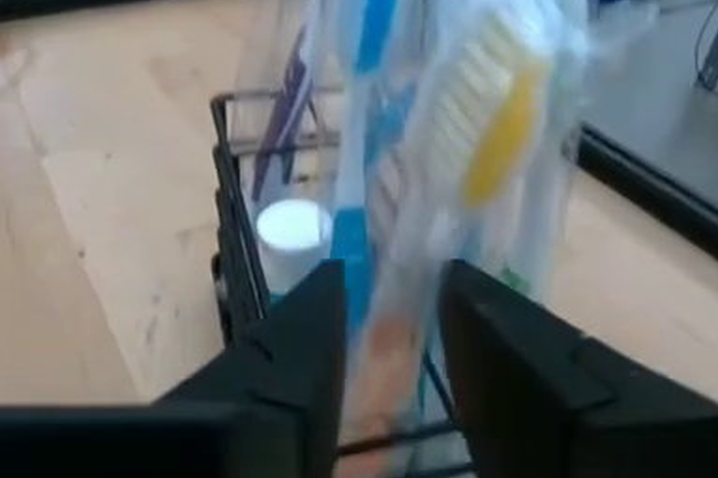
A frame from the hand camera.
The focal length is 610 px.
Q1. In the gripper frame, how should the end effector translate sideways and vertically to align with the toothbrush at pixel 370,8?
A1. 3 millimeters left, 46 millimeters up

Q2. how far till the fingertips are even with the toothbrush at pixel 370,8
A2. 22 millimeters

